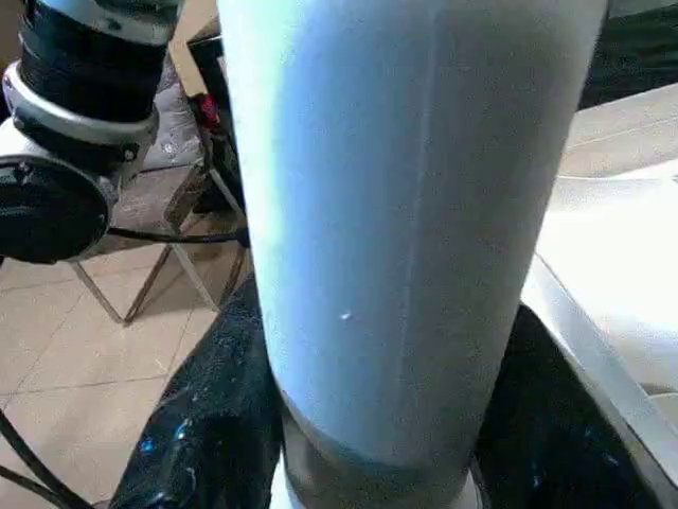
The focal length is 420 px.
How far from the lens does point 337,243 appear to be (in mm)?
50

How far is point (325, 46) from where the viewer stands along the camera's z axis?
0.133ft

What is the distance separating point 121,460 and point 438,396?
131.8 centimetres

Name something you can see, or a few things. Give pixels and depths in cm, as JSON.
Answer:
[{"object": "leg", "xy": [404, 211], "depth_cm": 4.7}]

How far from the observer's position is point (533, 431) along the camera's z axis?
63 mm

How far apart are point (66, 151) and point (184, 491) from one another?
0.327m

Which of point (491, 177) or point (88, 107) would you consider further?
point (88, 107)

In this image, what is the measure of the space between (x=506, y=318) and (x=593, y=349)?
197 mm

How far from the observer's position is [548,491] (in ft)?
0.198

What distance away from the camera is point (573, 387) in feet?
0.200

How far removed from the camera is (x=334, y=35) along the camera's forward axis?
4.0 cm

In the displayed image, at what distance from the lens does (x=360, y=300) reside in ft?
0.174

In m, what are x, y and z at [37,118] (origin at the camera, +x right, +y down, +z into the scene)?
(-0.208, -0.098, 0.286)

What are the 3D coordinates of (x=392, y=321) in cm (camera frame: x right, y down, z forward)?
(0.7, 0.8, 5.4)

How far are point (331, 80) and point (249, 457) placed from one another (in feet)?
0.174

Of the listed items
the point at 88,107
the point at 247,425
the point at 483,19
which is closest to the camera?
the point at 483,19

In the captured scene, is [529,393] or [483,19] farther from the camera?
[529,393]

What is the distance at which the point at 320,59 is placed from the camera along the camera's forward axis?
0.136 ft
